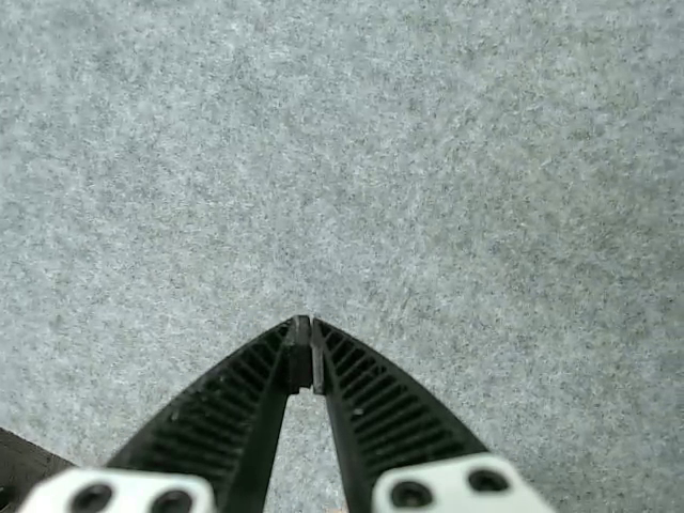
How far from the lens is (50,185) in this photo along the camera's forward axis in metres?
0.286

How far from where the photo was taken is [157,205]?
28.1cm

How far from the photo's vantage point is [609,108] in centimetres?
24.9

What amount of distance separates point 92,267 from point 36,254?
0.035 meters

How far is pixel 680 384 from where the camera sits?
25.9cm

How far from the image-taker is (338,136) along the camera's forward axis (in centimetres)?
26.6

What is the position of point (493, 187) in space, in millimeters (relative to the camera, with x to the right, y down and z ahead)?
(87, -34, 260)

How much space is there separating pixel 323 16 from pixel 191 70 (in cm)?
7.8

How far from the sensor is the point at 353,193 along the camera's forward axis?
0.268 meters

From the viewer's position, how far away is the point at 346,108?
10.39 inches

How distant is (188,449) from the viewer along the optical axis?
8.5cm

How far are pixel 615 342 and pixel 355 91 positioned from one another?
19.3 cm

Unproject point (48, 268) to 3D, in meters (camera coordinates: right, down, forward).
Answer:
(-0.168, 0.010, 0.291)

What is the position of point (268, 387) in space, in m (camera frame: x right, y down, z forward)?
(-0.013, 0.029, 0.104)

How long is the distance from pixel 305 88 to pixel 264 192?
61 mm

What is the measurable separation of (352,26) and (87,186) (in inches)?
6.90

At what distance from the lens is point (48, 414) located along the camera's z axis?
0.301 metres

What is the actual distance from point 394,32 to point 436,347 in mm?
172
